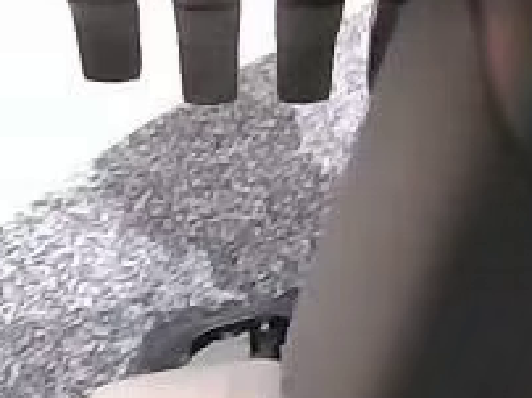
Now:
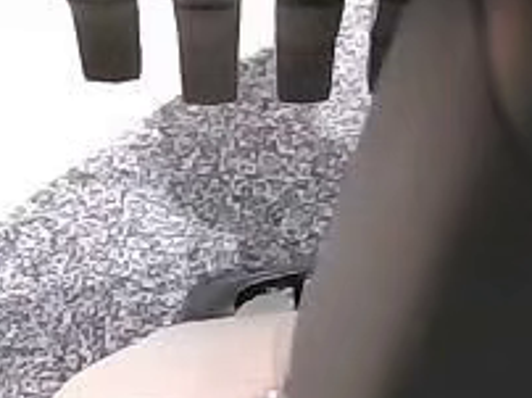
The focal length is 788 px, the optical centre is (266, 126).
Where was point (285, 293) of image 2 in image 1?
[241, 339]
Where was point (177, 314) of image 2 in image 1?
[132, 363]
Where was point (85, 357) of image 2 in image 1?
out of view
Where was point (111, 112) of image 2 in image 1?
[60, 153]
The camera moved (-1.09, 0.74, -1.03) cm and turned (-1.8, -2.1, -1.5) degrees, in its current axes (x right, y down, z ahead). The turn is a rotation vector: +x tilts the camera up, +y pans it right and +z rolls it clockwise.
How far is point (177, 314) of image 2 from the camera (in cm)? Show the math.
Match in image 1: (132, 363)
Lens distortion: small
Corrected for the turn = (132, 363) rotated by (1.8, 2.1, 1.5) degrees = (157, 332)
Parallax in x = 157 - 177 = -20 px
Pixels from centre = 157 - 266 = -109 px
Depth = (focal length * move right - pixels from centre * move ahead) / parallax = (788 * (-1.09) - (-109) * (-1.03)) / (-20) = (-858.92 - 112.27) / (-20) = -971.19 / (-20) = 48.6 cm
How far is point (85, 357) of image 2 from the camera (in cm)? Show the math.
Match in image 1: out of view, so can't triangulate
Estimated depth ~ 48.5 cm
